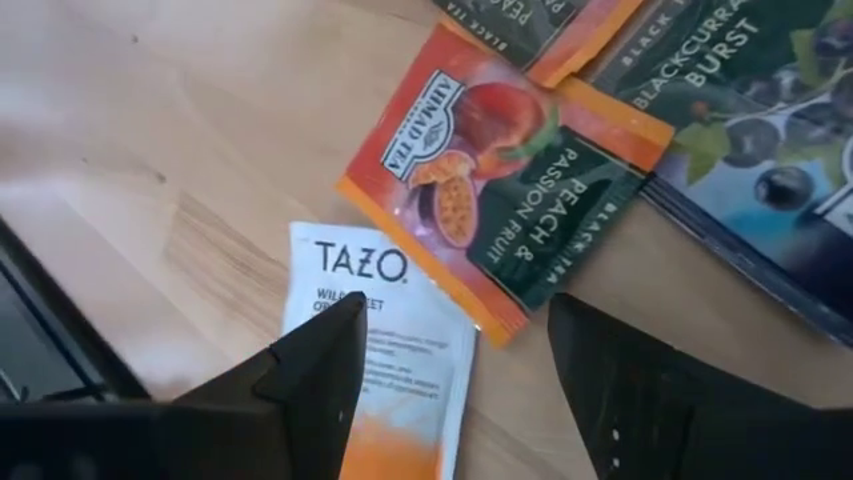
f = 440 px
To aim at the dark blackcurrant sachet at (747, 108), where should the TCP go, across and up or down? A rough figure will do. Right 6 centimeters, up 5 centimeters
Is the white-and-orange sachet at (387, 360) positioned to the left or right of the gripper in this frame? Left
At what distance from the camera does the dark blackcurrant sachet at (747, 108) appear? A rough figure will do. 9 centimeters
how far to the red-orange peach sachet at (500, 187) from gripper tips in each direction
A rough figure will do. Right 1 centimeter, up 3 centimeters, forward 2 centimeters
